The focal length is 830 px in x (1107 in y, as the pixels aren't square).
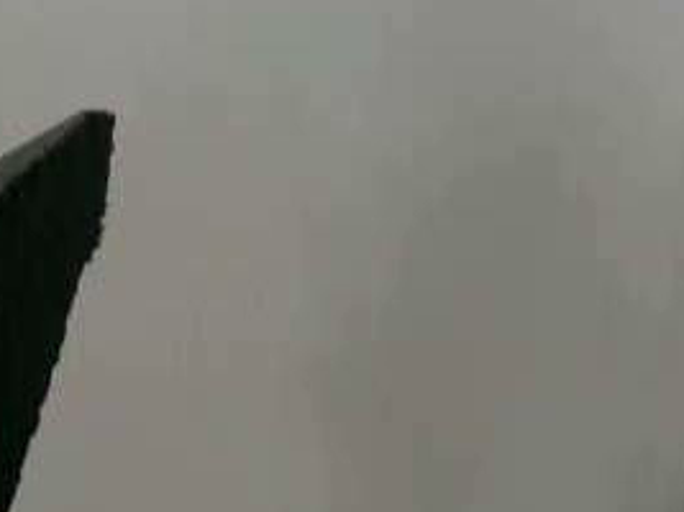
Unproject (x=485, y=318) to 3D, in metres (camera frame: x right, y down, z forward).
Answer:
(0.089, 0.028, 0.518)

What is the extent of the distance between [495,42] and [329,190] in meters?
0.120

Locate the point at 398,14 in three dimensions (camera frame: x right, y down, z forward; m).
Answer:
(0.033, -0.104, 0.468)

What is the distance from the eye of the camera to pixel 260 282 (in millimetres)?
533

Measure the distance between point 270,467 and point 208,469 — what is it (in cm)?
4.3

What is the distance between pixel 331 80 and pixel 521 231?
13.2 centimetres

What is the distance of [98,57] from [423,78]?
0.198 meters

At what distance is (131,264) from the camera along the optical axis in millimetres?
543

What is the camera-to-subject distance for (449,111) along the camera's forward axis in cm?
48.1

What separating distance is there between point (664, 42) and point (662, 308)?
123 mm

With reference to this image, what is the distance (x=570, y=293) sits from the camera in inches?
19.90

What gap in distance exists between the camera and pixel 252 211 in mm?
519

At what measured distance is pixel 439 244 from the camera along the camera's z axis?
1.666 feet

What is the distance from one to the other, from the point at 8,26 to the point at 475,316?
315 mm

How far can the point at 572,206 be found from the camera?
48.8 centimetres

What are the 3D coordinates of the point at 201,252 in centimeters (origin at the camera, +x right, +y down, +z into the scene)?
(-8.8, -0.3, 53.3)

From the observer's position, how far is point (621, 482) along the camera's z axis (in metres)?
0.540

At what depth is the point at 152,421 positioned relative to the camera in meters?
0.576
